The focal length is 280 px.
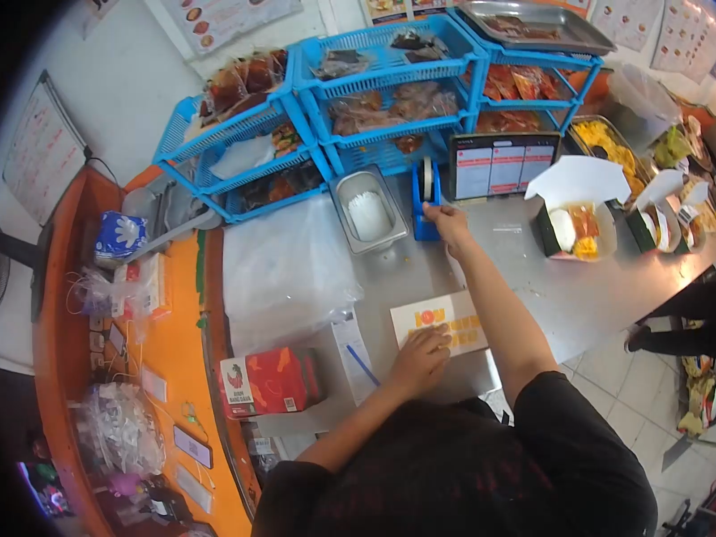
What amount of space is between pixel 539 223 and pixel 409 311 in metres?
0.36

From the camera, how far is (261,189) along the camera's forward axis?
2.212 ft

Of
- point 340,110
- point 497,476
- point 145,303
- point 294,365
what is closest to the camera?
point 497,476

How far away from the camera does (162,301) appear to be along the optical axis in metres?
0.63

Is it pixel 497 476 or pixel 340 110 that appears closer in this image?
pixel 497 476

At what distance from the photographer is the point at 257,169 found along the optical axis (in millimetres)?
535

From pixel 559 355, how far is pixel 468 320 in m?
0.24

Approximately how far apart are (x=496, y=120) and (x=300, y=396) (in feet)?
2.46

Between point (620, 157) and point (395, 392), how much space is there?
85.4cm

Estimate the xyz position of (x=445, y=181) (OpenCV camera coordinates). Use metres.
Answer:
(0.189, -0.195, 0.565)

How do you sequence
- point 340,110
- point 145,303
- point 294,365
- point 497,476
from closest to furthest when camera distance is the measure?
1. point 497,476
2. point 294,365
3. point 340,110
4. point 145,303

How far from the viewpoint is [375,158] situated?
2.082ft

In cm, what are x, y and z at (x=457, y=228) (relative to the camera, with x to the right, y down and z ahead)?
(16.1, -6.5, 42.3)

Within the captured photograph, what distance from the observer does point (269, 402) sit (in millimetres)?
416

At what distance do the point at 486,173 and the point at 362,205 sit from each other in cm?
27.4

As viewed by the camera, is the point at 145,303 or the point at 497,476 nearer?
the point at 497,476

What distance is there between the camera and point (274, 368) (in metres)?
0.43

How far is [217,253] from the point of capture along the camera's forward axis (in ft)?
2.31

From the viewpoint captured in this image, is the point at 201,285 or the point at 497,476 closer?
the point at 497,476

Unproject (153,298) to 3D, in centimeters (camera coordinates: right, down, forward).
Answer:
(-58.3, 7.6, 61.7)

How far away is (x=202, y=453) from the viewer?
519mm

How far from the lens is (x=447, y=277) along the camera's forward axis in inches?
21.40

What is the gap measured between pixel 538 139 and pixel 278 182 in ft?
1.99
